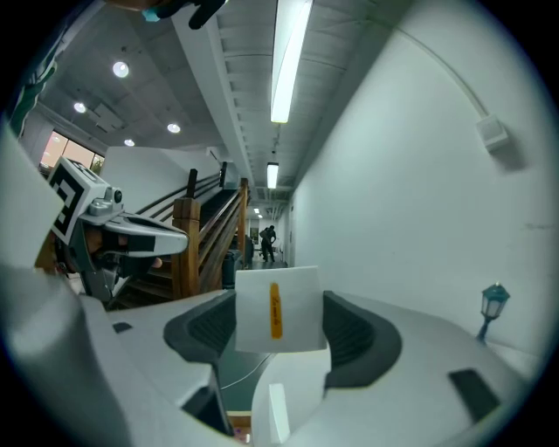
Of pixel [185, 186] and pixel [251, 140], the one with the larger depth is pixel [185, 186].
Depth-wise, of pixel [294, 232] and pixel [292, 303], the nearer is pixel [292, 303].
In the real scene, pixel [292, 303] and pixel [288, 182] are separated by 3.66 meters, point to point.
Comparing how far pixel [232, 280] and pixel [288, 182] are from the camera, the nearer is pixel [232, 280].
